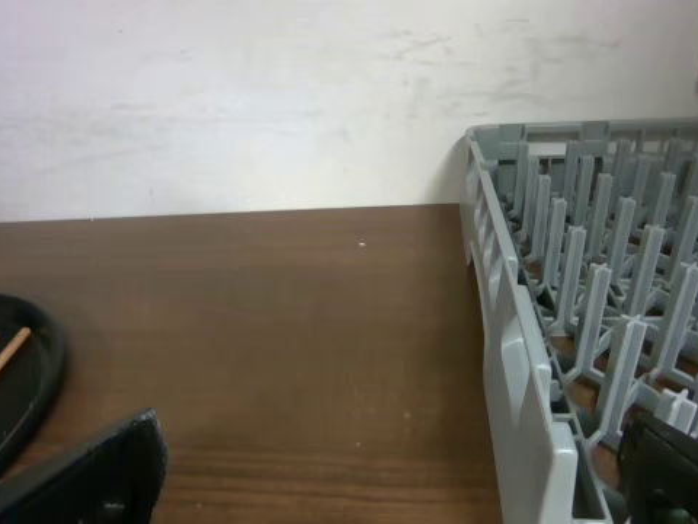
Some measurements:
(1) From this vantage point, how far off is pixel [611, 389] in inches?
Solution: 10.0
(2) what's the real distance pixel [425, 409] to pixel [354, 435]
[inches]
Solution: 2.0
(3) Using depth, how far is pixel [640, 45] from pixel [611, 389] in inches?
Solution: 16.7
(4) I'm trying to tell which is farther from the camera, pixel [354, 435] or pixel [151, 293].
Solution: pixel [151, 293]
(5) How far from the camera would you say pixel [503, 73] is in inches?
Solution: 20.5
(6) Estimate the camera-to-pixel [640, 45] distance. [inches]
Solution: 19.3
